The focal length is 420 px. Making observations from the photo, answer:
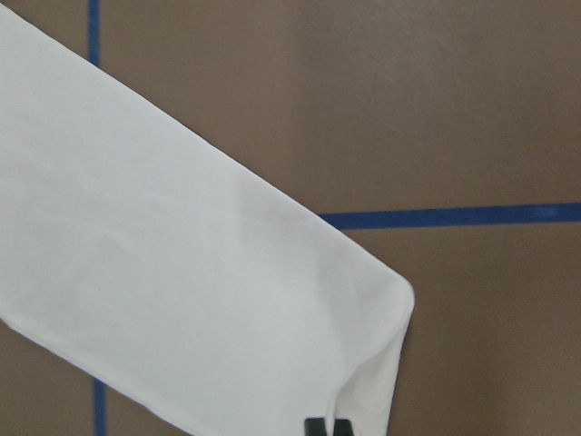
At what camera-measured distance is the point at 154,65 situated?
0.28 m

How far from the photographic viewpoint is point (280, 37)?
0.860 feet

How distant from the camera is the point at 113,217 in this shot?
285mm

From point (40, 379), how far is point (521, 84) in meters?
0.36

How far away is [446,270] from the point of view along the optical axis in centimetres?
23.4

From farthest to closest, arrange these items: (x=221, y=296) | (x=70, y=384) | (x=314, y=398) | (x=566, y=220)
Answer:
(x=70, y=384)
(x=221, y=296)
(x=314, y=398)
(x=566, y=220)

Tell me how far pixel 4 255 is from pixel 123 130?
0.13 meters

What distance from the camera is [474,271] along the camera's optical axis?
0.23m

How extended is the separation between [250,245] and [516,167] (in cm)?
15.8

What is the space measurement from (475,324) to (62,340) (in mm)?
268

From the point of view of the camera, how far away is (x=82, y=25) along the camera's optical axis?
0.983 ft

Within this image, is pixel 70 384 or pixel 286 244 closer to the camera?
pixel 286 244

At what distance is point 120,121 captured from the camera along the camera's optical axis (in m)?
0.29

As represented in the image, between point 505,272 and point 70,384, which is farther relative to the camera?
point 70,384

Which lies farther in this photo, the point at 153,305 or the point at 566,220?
the point at 153,305

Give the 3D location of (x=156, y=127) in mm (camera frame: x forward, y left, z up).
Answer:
(280, 90, 59)

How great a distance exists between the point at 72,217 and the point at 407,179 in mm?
228

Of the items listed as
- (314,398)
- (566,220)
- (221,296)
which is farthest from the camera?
(221,296)

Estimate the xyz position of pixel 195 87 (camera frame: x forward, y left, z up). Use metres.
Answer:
(0.275, 0.063, 0.085)

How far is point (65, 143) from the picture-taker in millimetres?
299

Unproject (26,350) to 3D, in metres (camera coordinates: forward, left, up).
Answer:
(0.300, 0.190, -0.096)

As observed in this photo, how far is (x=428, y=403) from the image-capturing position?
9.21 inches

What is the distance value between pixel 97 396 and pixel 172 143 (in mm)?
179
